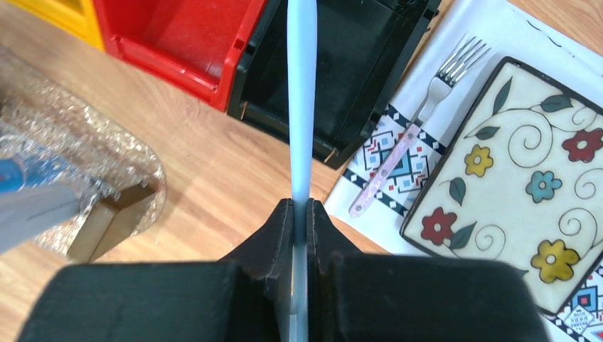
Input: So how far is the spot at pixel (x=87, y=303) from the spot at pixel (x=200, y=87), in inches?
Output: 10.5 in
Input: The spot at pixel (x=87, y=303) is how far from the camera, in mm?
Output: 31 mm
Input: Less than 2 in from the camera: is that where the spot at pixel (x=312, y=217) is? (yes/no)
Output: no
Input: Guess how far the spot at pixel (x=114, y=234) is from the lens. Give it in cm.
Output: 27.3 cm
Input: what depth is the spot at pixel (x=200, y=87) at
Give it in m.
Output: 0.275 m
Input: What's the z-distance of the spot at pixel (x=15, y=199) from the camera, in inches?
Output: 8.4 in
